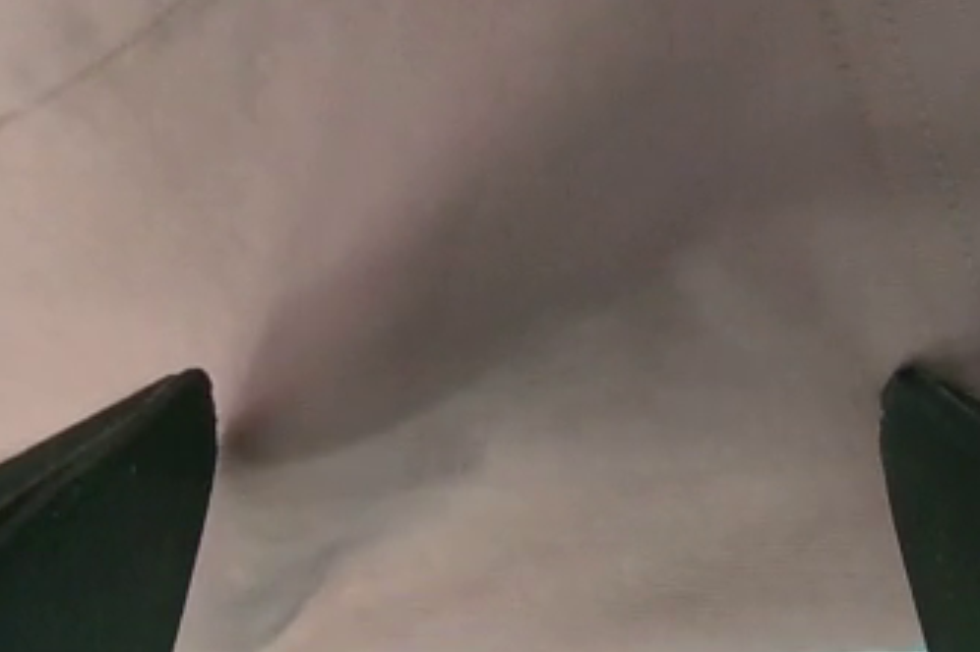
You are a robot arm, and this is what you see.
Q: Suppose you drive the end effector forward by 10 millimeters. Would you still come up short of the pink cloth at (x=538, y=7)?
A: yes
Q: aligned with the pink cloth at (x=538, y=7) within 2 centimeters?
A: no
